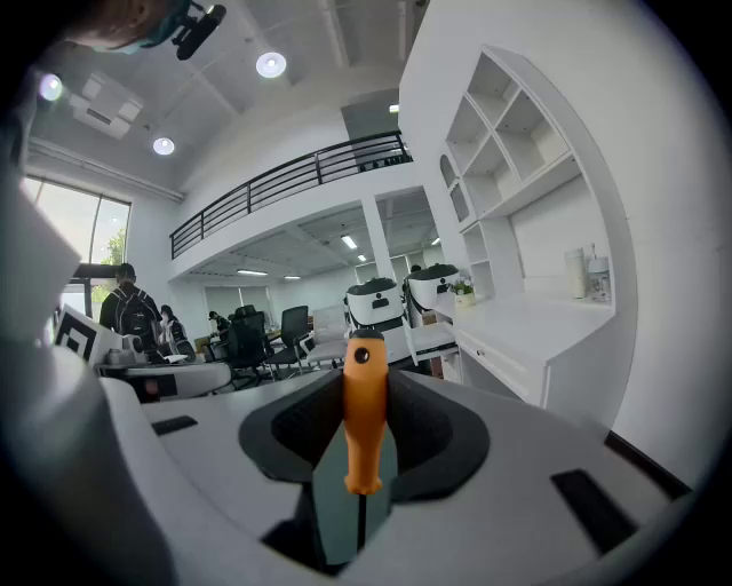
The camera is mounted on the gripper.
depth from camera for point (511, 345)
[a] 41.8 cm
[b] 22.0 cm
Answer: a
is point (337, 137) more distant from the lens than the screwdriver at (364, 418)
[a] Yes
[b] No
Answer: a
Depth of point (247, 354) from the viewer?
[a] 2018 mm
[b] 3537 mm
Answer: a
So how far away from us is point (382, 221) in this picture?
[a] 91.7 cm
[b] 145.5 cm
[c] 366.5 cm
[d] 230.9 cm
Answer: c
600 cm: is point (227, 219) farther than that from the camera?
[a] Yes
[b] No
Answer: b
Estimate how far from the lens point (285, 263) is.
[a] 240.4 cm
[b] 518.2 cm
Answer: b
